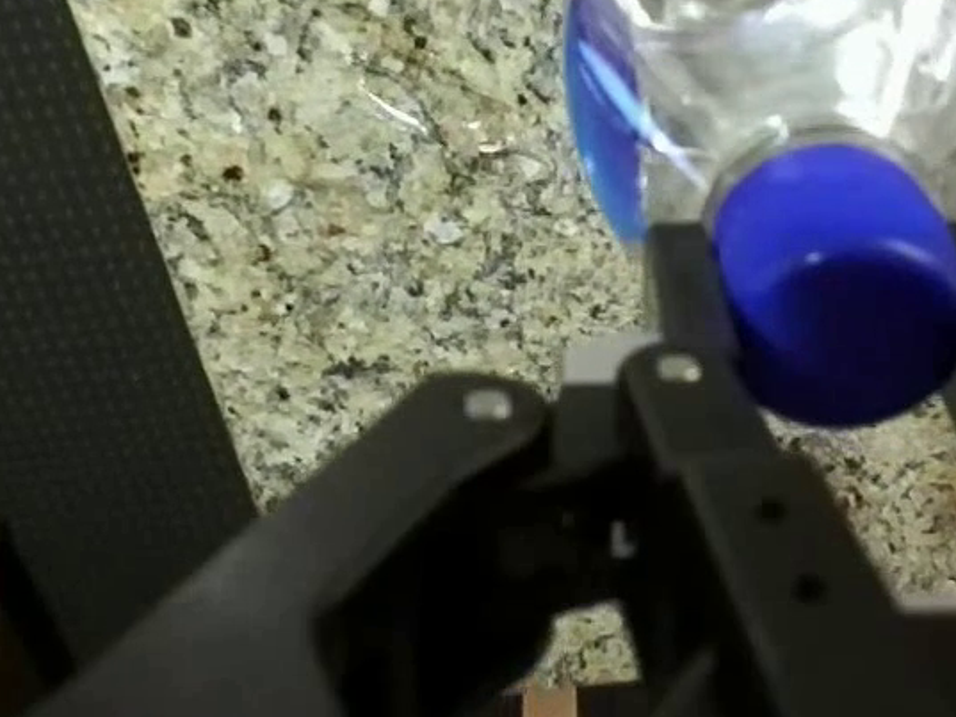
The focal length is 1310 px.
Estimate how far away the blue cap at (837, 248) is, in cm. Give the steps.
Real span ≈ 3.5 cm
Edges: (815, 146), (876, 420)
Span in the image = sqrt((876 - 815)^2 + (420 - 146)^2) = 281 px
Distance = focal length * real span / span in the image = 1310 * 3.5 / 281 = 16.3 cm
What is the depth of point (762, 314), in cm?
15.3
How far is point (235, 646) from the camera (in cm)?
9.0
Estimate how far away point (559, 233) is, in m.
0.49
